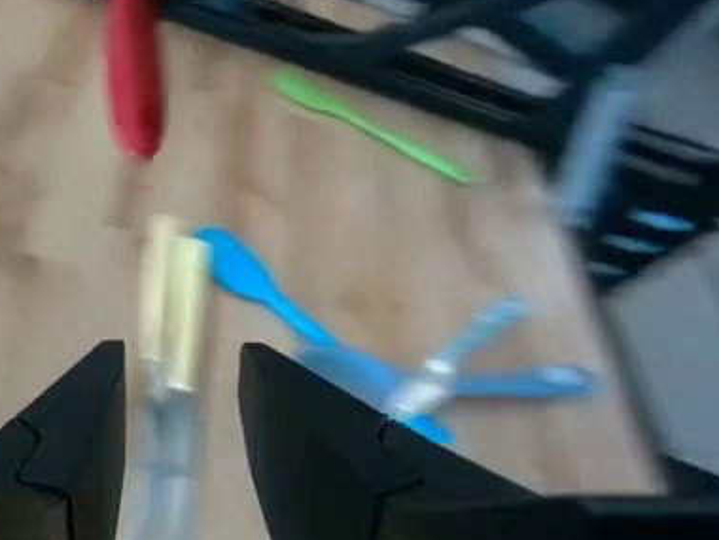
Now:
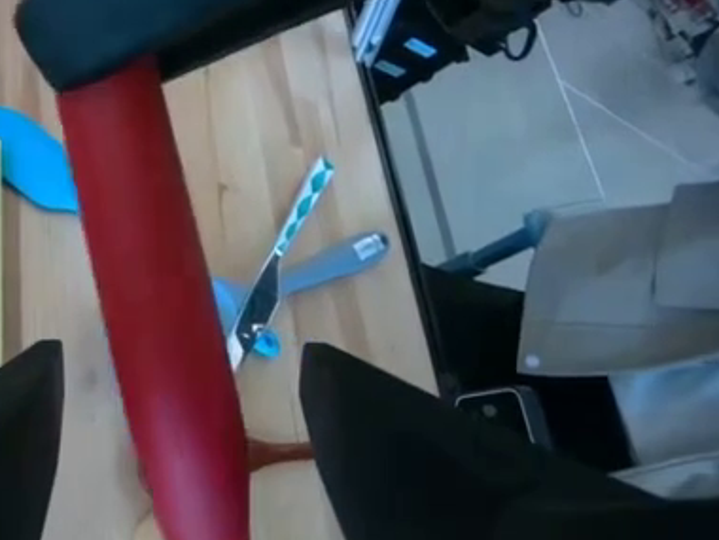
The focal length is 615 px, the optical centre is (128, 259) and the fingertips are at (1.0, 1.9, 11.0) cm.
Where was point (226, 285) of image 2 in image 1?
[383, 365]
